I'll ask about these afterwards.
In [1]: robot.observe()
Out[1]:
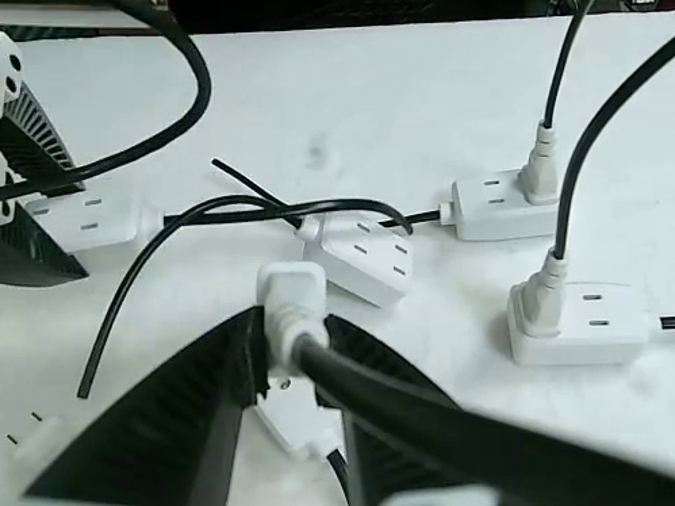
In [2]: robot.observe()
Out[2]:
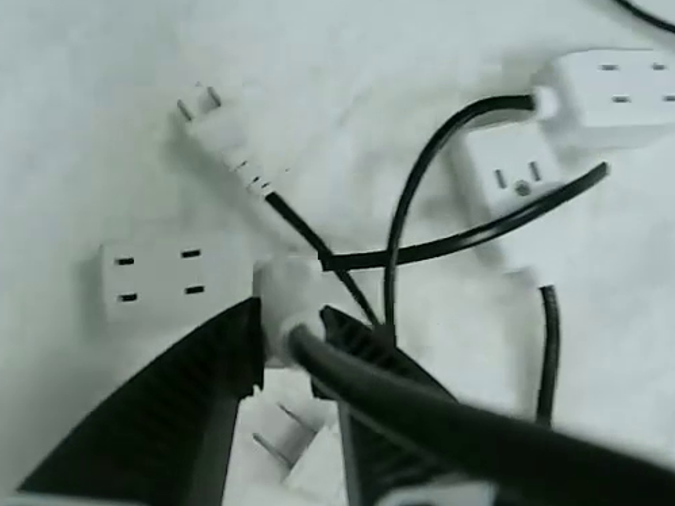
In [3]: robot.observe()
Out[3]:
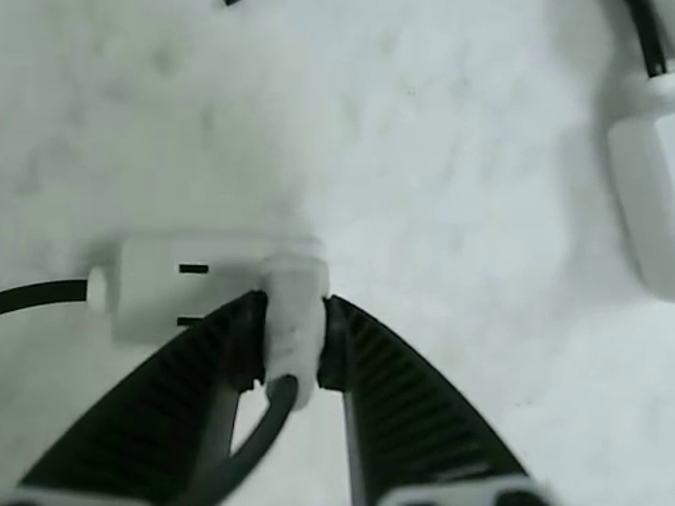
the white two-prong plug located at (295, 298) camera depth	0.13 m
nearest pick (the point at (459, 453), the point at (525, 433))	the point at (459, 453)
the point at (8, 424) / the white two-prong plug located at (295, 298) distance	0.09 m
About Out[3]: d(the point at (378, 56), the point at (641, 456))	0.13 m
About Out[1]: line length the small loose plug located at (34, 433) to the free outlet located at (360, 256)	0.16 m
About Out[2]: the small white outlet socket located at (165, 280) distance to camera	0.21 m
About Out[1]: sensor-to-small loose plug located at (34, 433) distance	0.26 m
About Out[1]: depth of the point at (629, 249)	0.29 m
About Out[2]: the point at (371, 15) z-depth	0.24 m
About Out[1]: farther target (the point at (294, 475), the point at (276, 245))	the point at (276, 245)
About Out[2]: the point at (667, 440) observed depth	0.21 m
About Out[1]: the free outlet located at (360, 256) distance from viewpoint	0.28 m
